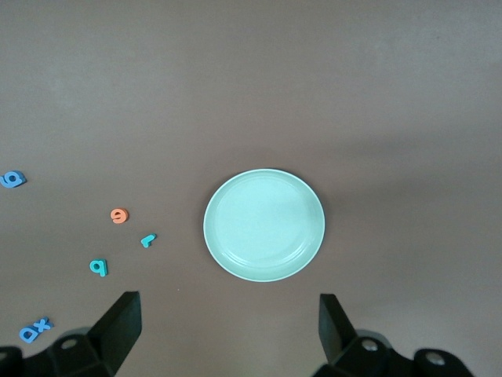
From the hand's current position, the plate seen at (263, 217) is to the right.
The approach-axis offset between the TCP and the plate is 34.9 centimeters.
